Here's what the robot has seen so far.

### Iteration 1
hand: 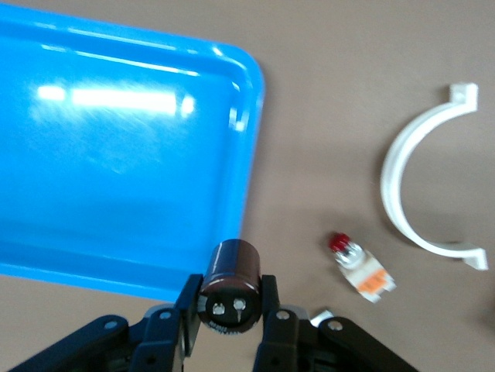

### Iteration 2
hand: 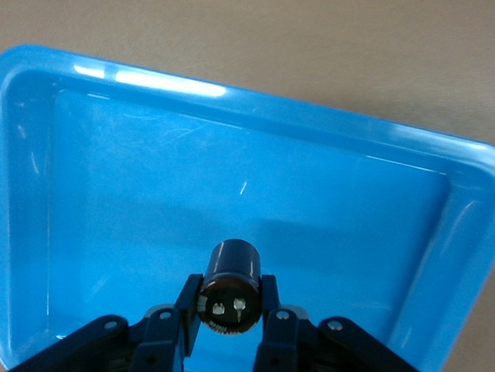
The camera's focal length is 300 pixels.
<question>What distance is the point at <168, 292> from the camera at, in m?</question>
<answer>0.245</answer>
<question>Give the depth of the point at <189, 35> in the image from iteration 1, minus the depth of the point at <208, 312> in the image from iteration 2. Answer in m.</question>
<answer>0.162</answer>
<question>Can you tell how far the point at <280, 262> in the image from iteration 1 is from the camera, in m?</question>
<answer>0.347</answer>
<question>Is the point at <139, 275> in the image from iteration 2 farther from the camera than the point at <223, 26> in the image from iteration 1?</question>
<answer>No</answer>
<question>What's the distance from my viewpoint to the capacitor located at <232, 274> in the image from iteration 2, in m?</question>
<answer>0.136</answer>
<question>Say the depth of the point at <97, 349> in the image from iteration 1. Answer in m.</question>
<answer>0.098</answer>
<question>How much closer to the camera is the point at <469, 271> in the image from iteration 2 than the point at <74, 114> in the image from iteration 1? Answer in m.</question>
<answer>0.118</answer>
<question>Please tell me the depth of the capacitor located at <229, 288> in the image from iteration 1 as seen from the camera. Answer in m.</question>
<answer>0.132</answer>
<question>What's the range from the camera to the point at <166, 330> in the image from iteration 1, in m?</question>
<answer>0.107</answer>
